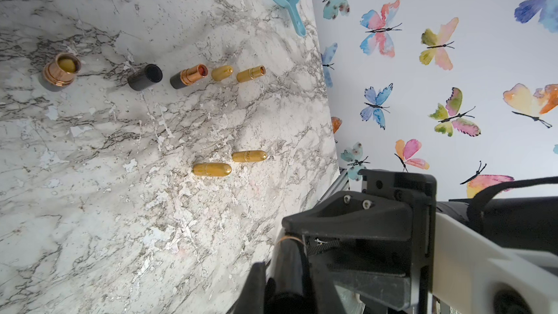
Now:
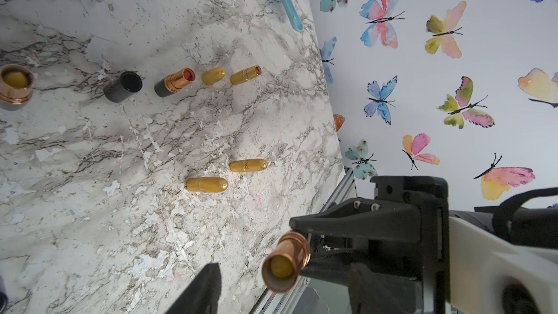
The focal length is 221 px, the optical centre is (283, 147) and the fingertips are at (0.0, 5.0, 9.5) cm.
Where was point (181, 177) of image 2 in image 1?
[189, 162]
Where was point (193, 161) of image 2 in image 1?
[200, 149]
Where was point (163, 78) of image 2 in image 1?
[179, 72]
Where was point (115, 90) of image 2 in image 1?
[138, 80]
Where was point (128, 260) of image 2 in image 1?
[140, 230]
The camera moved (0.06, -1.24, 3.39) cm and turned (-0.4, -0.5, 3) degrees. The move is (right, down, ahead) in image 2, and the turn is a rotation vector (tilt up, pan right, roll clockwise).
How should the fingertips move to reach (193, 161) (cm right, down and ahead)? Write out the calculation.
Match in image 1: (200, 149)
Lens distortion: small
Corrected for the turn = (200, 149) rotated by (0.4, 0.5, -3) degrees = (202, 152)
Disparity in x = 202 - 193 = 9 px, too small to triangulate
Estimated depth ~ 31.3 cm
Right of the camera = (x - centre x) * depth / focal length = (193 - 283) * 31.3 / 221 = -12.7 cm
Down from the camera = (y - centre y) * depth / focal length = (161 - 147) * 31.3 / 221 = 2.0 cm
From the fingertips = (right, down, depth) - fingertips = (-12.7, 2.0, 31.3) - (0.0, 5.0, 9.5) = (-12.7, -3.0, 21.8) cm
Between the fingers? no
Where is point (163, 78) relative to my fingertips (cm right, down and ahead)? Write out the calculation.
Match in image 1: (179, 72)
Lens distortion: small
Corrected for the turn = (179, 72) rotated by (0.4, 0.5, -3) degrees = (177, 76)
Disparity in x = 177 - 163 = 14 px
Pixels from centre = 177 - 283 = -106 px
Depth = (focal length * move right - pixels from centre * move ahead) / disparity = (221 * 0.06 - (-106) * 3.39) / 14 = (13.26 - (-359.34)) / 14 = 372.6 / 14 = 26.6 cm
Right of the camera ~ -14.5 cm
Down from the camera ~ -7.7 cm
From the fingertips = (right, down, depth) - fingertips = (-14.5, -7.7, 26.6) - (0.0, 5.0, 9.5) = (-14.5, -12.7, 17.1) cm
Between the fingers? no
